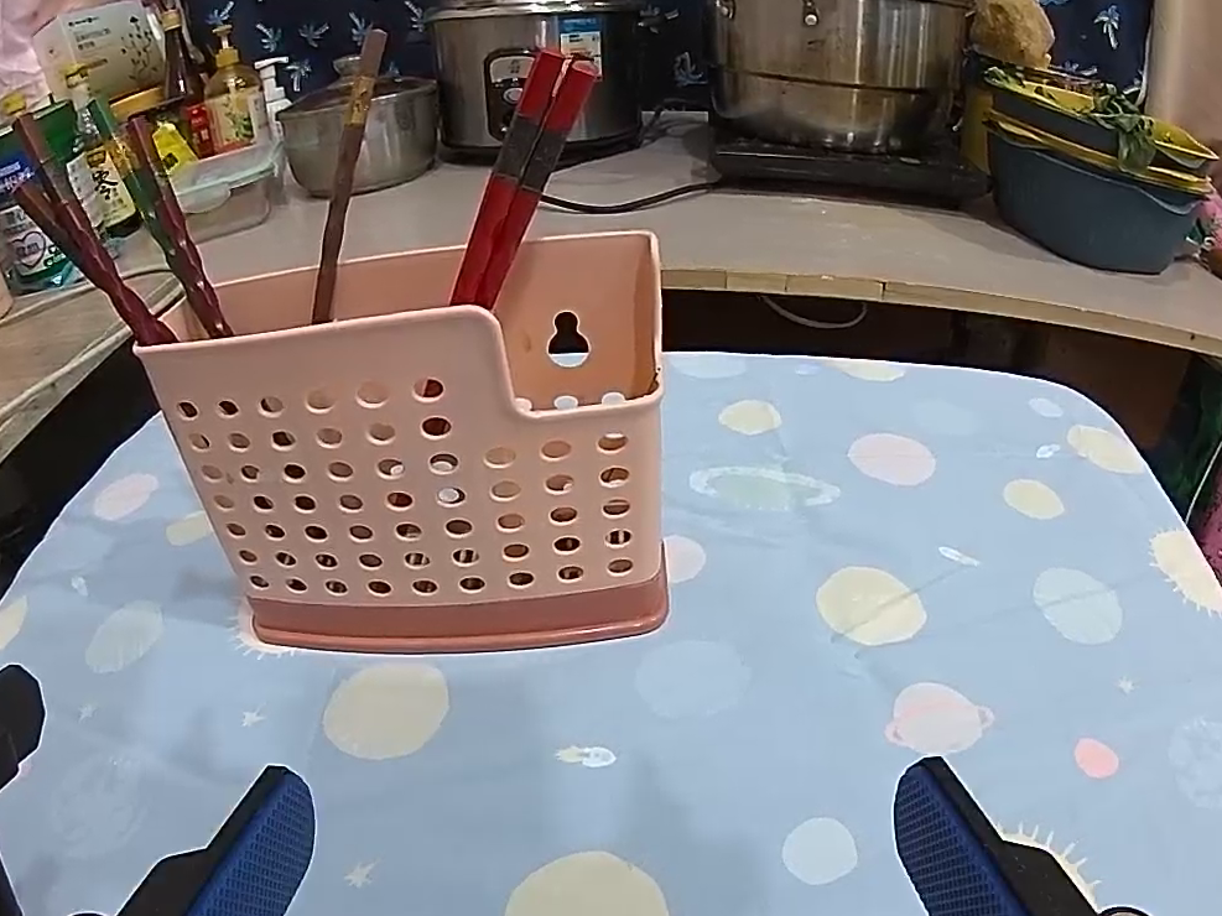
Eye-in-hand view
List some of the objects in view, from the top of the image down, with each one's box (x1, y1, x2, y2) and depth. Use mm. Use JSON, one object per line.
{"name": "sauce bottle", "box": [161, 7, 213, 156], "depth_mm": 786}
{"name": "sauce bottle", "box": [204, 27, 269, 153], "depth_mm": 791}
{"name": "red chopstick", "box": [451, 48, 567, 305], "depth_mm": 181}
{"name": "stainless steel bowl", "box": [276, 57, 438, 197], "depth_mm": 723}
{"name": "red chopstick", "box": [473, 59, 599, 309], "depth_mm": 171}
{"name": "sauce bottle", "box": [66, 67, 141, 239], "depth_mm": 745}
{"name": "red chopstick", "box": [126, 115, 234, 338], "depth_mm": 246}
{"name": "blue plastic basin", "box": [988, 123, 1203, 275], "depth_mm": 524}
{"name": "red chopstick", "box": [11, 178, 175, 345], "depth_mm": 180}
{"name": "pink plastic utensil holder", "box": [135, 233, 667, 654], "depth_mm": 255}

